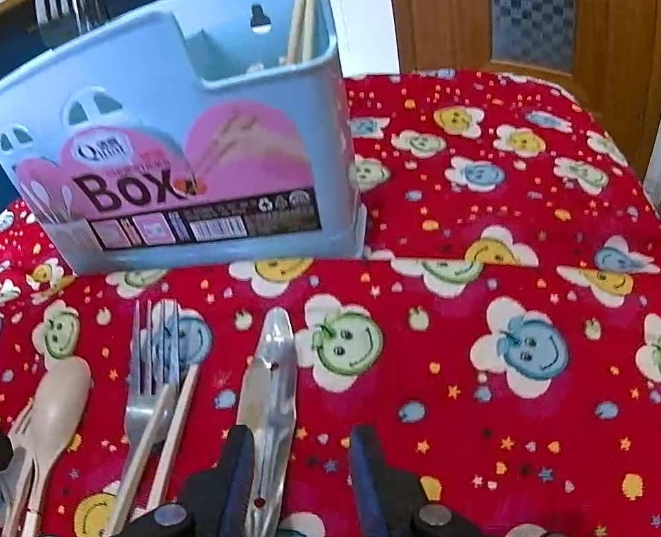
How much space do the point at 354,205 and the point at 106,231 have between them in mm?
131

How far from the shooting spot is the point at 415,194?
0.25 meters

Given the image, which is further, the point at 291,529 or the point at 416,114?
the point at 416,114

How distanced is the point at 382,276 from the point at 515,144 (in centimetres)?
17.5

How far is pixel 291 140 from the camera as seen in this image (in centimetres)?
16.0

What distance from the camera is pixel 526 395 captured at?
134 millimetres

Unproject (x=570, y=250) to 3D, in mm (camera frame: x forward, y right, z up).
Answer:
(197, 127, 14)

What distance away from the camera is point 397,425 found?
137mm

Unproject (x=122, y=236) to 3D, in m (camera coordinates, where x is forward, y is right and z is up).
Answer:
(0.201, -0.108, 0.020)

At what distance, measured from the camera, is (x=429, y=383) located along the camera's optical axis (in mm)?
145

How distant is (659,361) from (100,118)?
255 millimetres

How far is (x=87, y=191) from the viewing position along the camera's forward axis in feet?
0.58

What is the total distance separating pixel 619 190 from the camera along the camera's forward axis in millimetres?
223

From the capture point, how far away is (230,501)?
78 millimetres

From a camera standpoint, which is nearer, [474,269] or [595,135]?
[474,269]

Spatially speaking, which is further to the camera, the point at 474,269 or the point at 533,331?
the point at 474,269

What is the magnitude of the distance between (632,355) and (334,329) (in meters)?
0.13

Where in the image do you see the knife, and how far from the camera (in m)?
(270,396), 0.149 m
